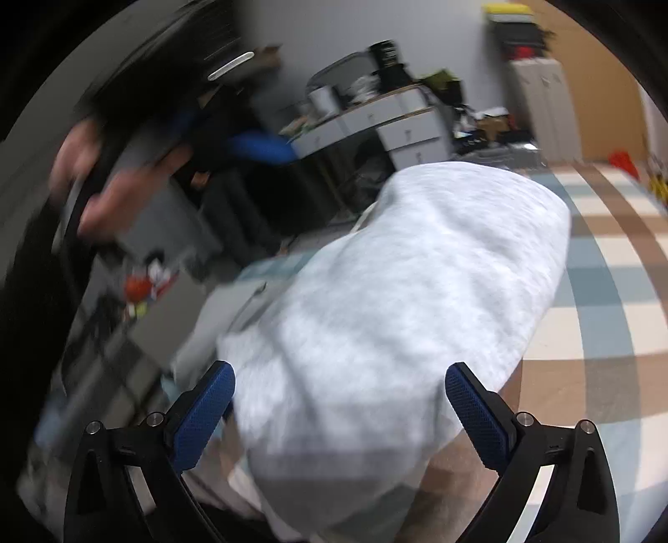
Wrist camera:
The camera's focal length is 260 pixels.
what is distance of the spot at pixel (436, 341) to the camera
In inches, please. Roughly is fine. Digits only.
Answer: 5
distance from camera to the spot at pixel (323, 90)? In inches, please. Roughly is fine. Digits only.
Answer: 45
Give me the depth of the spot at pixel (487, 314). In inches, please. Roughly is fine. Digits only.
Answer: 6
Depth to the spot at pixel (257, 192), please. In inches, please. Roughly is fine. Digits only.
Answer: 76
What's the range from the camera to the spot at pixel (398, 79)? In inches, please. Roughly is fine. Digits only.
Answer: 40
In terms of distance to the camera, which is greater: the spot at pixel (297, 77) or the spot at pixel (449, 328)?
Answer: spot at pixel (297, 77)
